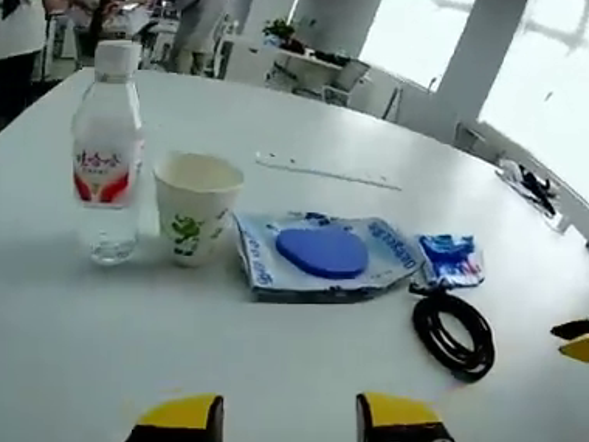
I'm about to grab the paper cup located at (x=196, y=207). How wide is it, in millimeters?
Roughly 60 millimeters.
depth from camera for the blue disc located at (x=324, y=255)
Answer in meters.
It's 0.334 meters away.
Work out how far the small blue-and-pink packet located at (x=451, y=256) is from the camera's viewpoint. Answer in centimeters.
Roughly 41.9 centimeters.
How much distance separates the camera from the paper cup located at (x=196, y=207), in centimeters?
23.5 centimeters or so.
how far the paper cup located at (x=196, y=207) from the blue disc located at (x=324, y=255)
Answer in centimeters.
I'd say 14.9 centimeters.
